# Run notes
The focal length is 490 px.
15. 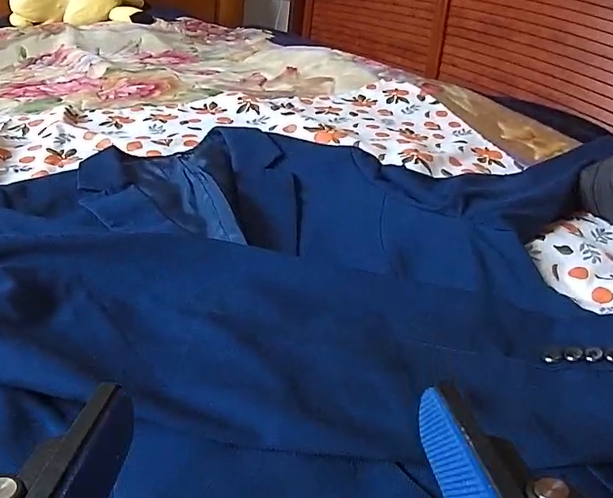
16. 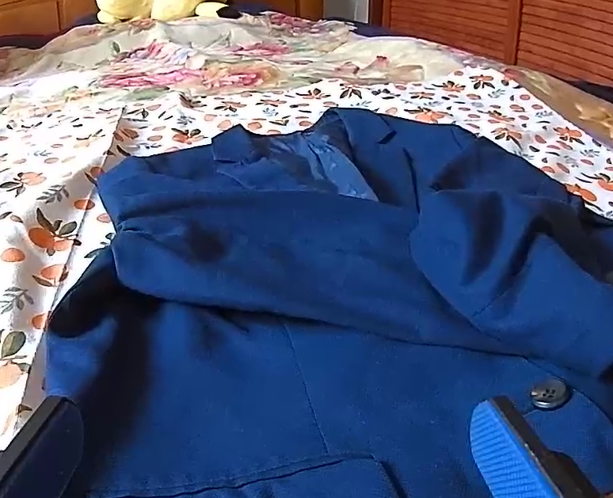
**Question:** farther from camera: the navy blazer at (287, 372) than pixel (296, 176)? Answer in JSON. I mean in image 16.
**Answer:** {"answer": false}

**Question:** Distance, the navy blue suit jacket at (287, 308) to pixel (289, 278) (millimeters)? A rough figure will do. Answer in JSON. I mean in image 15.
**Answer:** {"answer_mm": 29}

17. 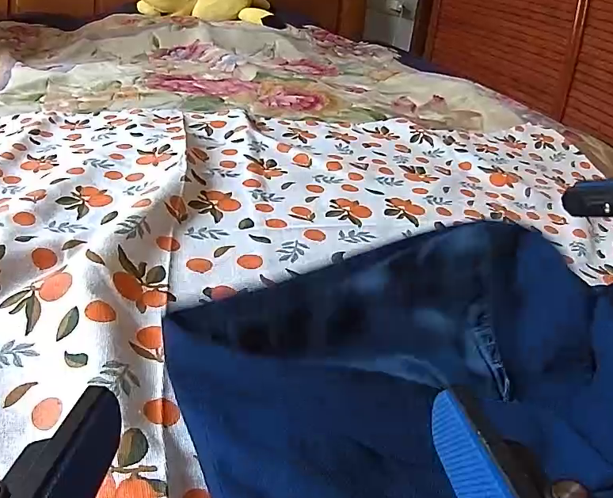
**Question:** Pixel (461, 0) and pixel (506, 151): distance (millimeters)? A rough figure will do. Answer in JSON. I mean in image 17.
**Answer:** {"answer_mm": 958}

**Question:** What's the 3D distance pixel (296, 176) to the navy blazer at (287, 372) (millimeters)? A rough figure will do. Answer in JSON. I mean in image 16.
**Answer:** {"answer_mm": 268}

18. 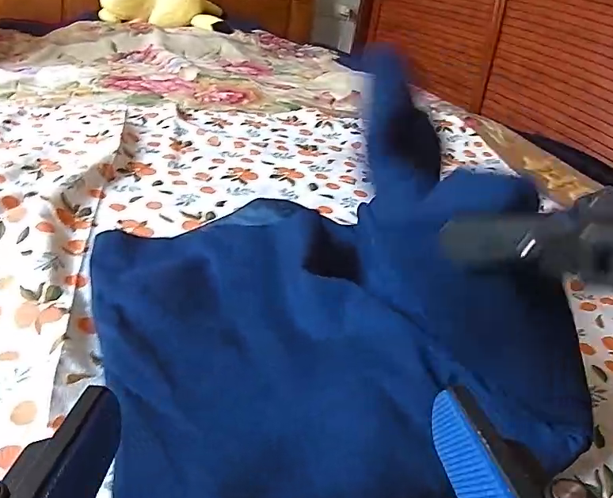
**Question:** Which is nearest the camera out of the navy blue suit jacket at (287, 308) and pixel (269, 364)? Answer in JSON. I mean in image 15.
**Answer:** {"answer": "pixel (269, 364)"}

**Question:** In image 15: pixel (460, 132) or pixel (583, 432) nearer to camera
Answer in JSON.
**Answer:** {"answer": "pixel (583, 432)"}

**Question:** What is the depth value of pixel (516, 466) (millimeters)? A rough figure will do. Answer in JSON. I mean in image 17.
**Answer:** {"answer_mm": 80}

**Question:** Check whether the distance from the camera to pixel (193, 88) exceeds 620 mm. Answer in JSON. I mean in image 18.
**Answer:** {"answer": true}

